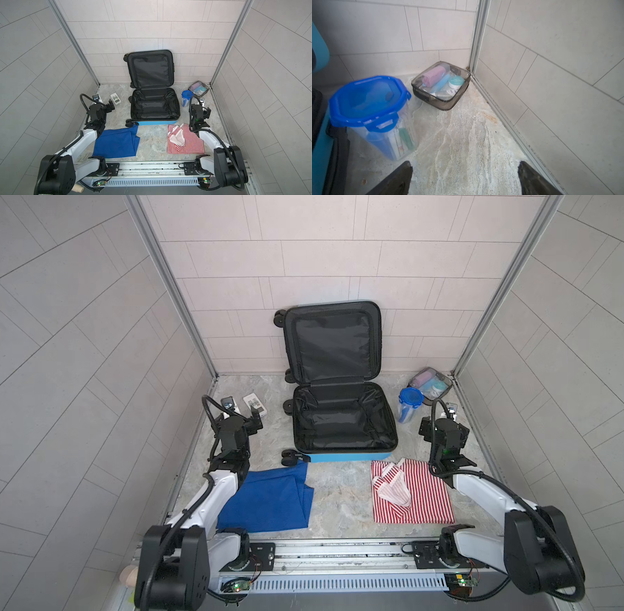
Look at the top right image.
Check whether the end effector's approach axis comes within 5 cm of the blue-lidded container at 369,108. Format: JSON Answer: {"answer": false}
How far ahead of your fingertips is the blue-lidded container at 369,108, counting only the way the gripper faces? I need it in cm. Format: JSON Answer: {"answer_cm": 6.1}
